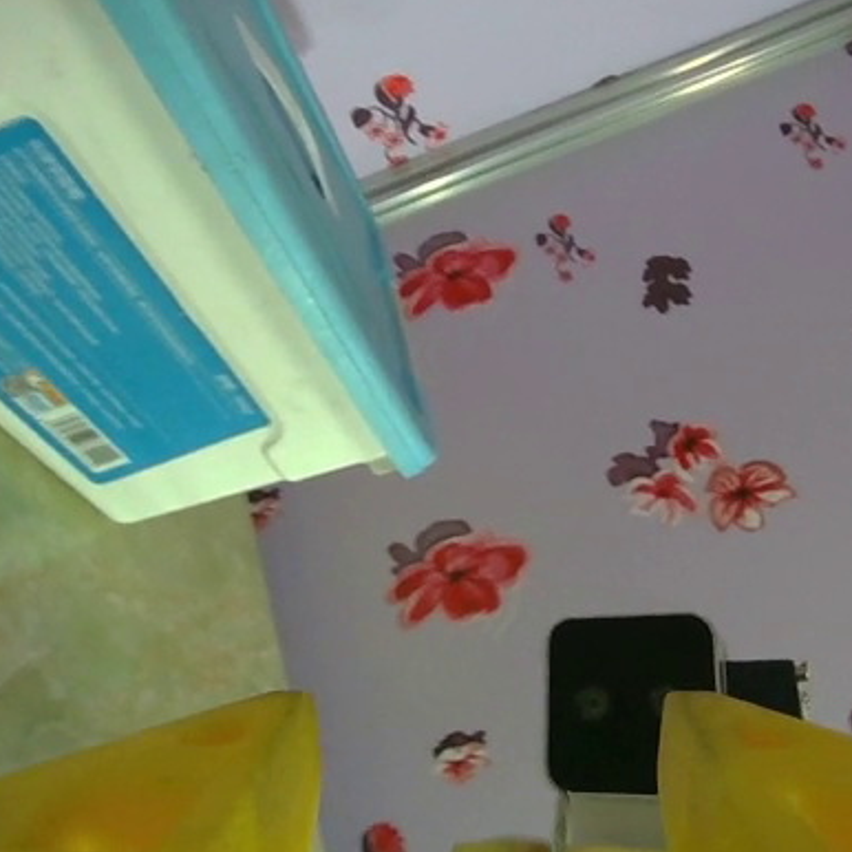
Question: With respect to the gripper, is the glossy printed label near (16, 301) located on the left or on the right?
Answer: Left

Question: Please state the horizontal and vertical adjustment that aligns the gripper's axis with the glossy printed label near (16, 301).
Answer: Left 197 millimeters and down 62 millimeters

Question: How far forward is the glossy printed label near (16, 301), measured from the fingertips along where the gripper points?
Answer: 260 millimeters

